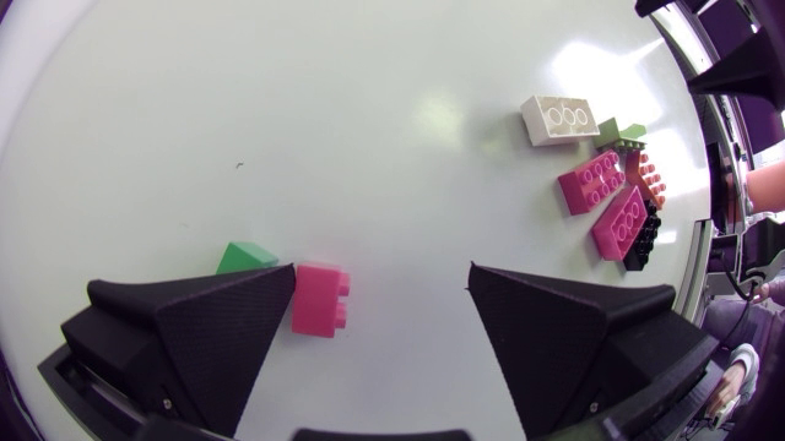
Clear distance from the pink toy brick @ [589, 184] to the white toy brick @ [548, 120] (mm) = 14
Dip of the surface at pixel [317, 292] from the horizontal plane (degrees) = 1
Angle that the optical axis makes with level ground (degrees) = 79
